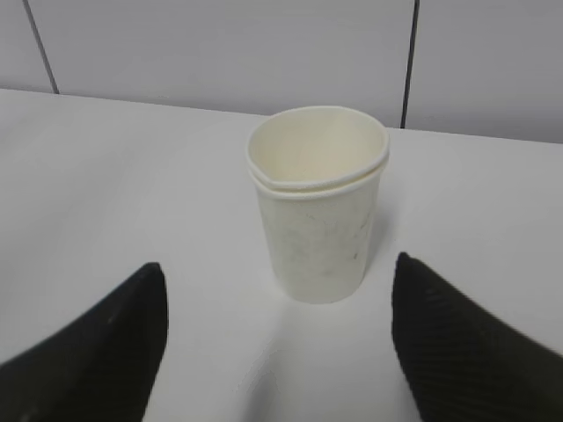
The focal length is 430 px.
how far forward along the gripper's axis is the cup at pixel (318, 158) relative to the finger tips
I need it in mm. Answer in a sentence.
The cup at pixel (318, 158) lies ahead of the gripper tips, along the gripper axis, by 129 millimeters.

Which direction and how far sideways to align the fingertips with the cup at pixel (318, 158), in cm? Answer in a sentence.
The lateral offset of the cup at pixel (318, 158) from the gripper fingertips is 2.4 centimeters to the right.

